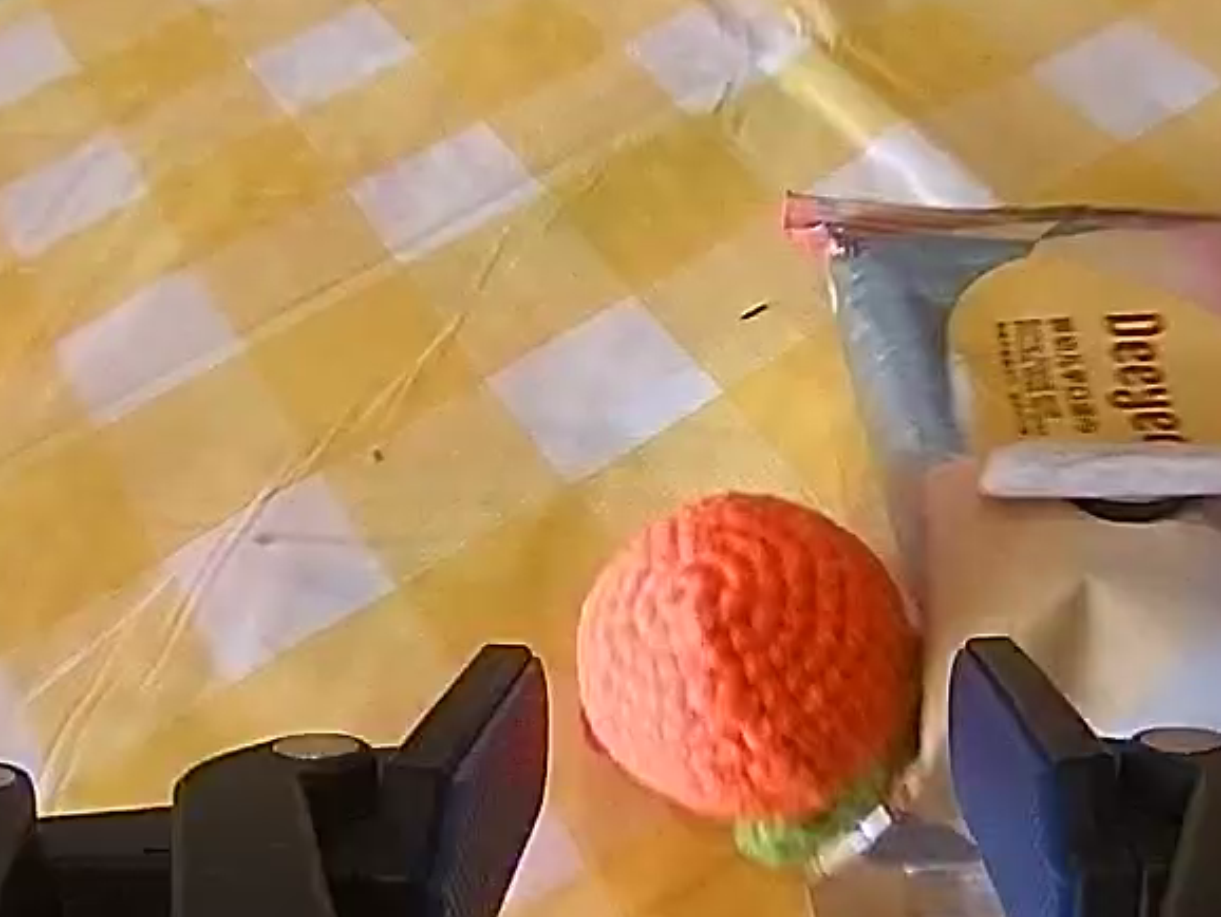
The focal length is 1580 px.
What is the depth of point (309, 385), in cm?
26.6
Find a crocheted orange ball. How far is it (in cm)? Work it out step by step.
Location: (748, 651)
Edge pixels: (605, 565), (907, 764)
Size in pixels = sqrt((907 - 605)^2 + (764 - 565)^2) = 362 px
Physical size: about 4.4 cm
Distance from the camera = focal length * physical size / size in pixels = 1580 * 4.4 / 362 = 19.2 cm
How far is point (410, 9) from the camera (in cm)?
33.3
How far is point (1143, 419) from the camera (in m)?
0.209
